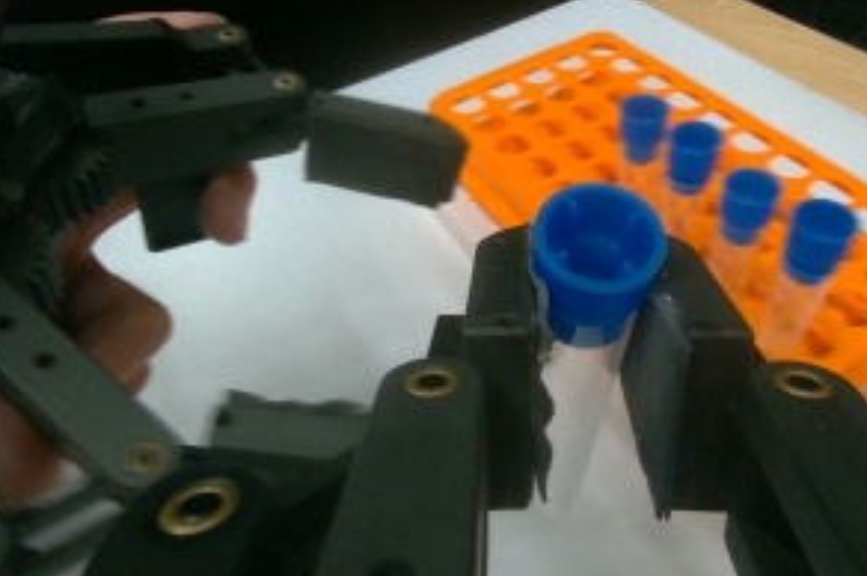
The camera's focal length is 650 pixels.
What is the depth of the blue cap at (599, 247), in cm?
8.7
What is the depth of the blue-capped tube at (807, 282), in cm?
16.9
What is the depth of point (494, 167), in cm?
30.3
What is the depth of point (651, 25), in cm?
48.4
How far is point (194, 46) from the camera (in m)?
0.163
